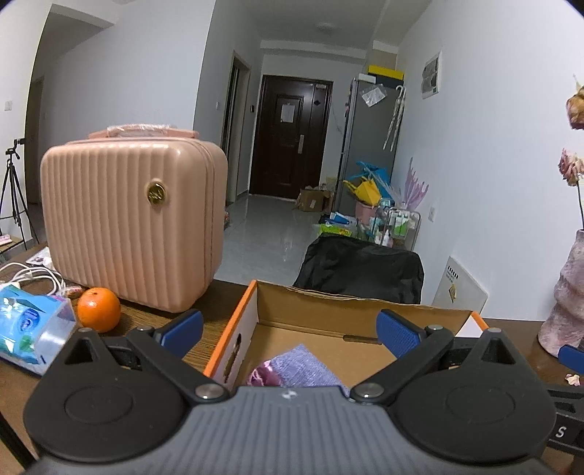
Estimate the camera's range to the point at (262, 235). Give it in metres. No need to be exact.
Roughly 3.0 meters.
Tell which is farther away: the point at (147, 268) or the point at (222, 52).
It's the point at (222, 52).
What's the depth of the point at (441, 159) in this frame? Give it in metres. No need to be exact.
Looks like 1.5 meters.
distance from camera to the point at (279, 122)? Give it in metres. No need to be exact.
I'd say 4.3 meters.
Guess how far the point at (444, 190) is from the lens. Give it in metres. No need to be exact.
Roughly 1.5 meters.
